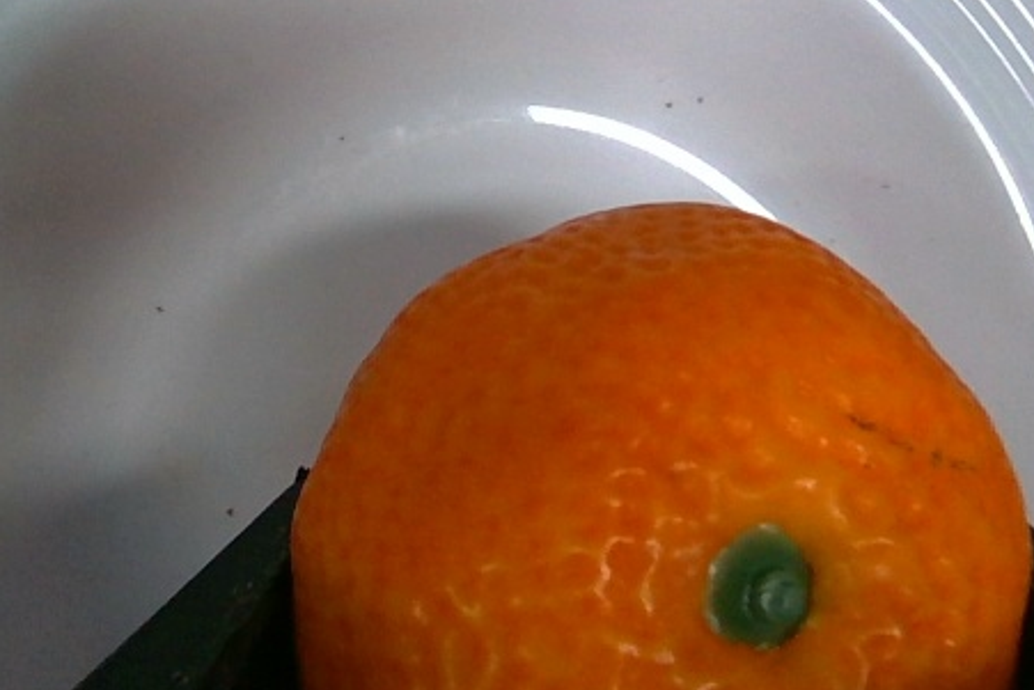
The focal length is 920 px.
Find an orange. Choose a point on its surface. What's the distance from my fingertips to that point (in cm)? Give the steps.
Where the fingertips would meet: pixel (637, 521), depth: about 10.2 cm
Orange: pixel (640, 386), depth: about 6.7 cm
Forward = object depth - fingertip depth = 6.7 - 10.2 = -3.5 cm
Right of the fingertips: about -0.3 cm
Down from the fingertips: about -1.6 cm
Straight-line distance = sqrt(forward^2 + right^2 + down^2) = sqrt((-3.5)^2 + (-0.3)^2 + (-1.6)^2) = 3.9 cm
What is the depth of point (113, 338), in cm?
10.7
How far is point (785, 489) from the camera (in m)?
0.066
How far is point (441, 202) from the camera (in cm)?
12.5
